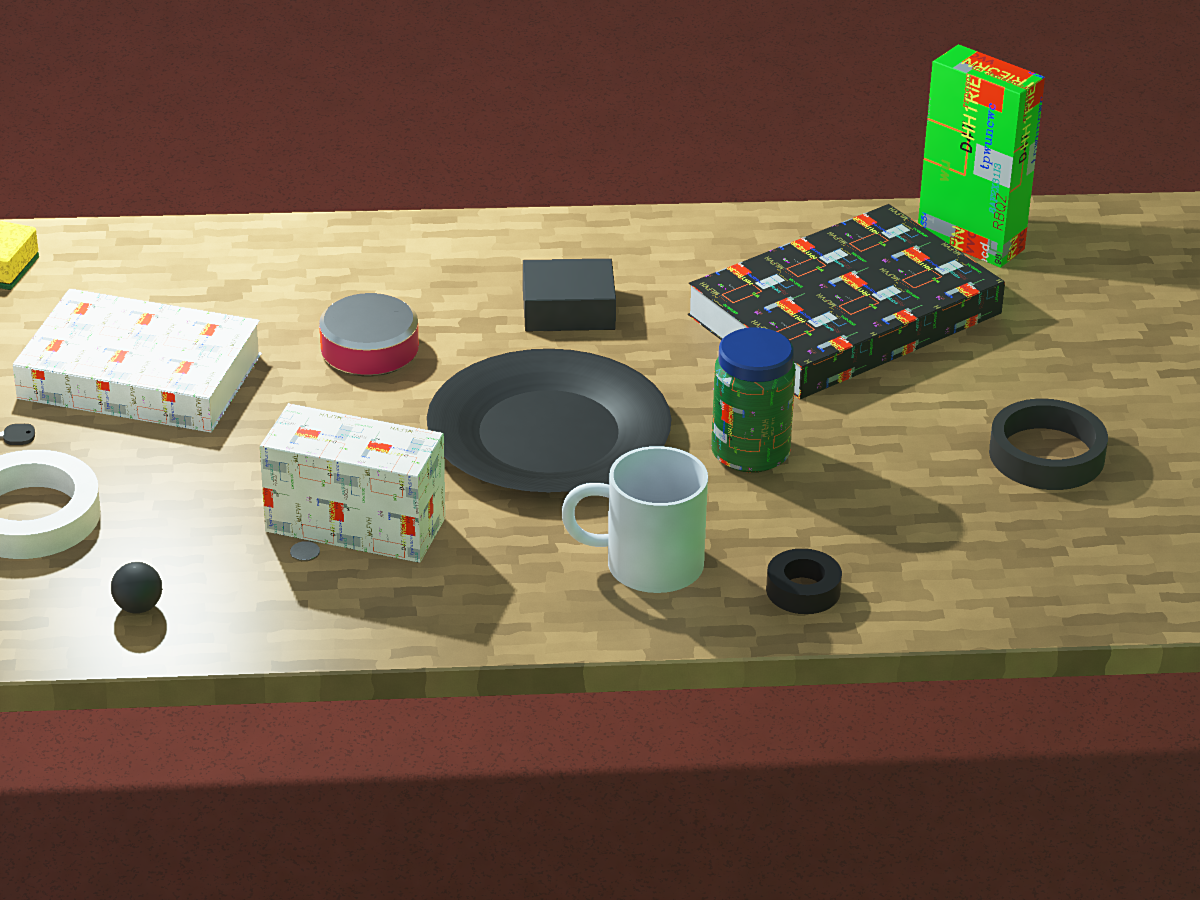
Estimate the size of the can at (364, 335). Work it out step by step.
Physical size ≈ 8.4 cm
Opposite edges: (320, 335), (418, 335)
Apparent size = 418 - 320 = 98 px
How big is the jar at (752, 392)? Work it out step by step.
Physical size ≈ 11.9 cm
Opposite edges: (748, 472), (757, 327)
Apparent size = √((757 - 748)² + (472 - 327)²) = 145 px
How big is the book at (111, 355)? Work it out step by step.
Physical size ≈ 18.4 cm
Opposite edges: (30, 342), (245, 377)
Apparent size = √((245 - 30)² + (377 - 342)²) = 218 px
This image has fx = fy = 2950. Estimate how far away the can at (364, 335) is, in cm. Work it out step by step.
Distance from the camera = focal length · physical size / apparent size = 2950 · 8.4 / 98 = 252.9 cm
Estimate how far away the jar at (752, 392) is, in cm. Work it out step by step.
Distance from the camera = focal length · physical size / apparent size = 2950 · 11.9 / 145 = 242.1 cm
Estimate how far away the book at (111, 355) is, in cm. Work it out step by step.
Distance from the camera = focal length · physical size / apparent size = 2950 · 18.4 / 218 = 249.0 cm
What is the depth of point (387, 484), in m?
2.292
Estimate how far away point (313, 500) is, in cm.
232.4
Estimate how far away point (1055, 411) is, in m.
2.474
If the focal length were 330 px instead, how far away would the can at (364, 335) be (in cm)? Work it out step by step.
Distance from the camera = focal length · physical size / apparent size = 330 · 8.4 / 98 = 28.3 cm
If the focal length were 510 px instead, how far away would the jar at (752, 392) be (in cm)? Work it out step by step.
Distance from the camera = focal length · physical size / apparent size = 510 · 11.9 / 145 = 41.9 cm
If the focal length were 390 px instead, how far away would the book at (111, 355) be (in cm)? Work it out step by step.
Distance from the camera = focal length · physical size / apparent size = 390 · 18.4 / 218 = 32.9 cm
